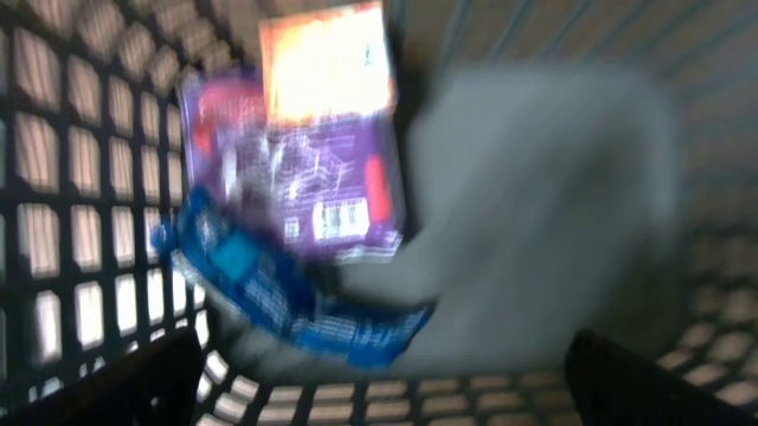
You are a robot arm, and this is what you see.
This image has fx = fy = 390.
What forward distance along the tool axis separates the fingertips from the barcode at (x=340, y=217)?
about 14.6 cm
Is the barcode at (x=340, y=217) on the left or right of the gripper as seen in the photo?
left
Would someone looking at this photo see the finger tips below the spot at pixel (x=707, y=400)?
no
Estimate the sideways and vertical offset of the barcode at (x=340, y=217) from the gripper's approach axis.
left 2.6 cm; down 3.6 cm
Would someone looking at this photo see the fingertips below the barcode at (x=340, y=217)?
yes
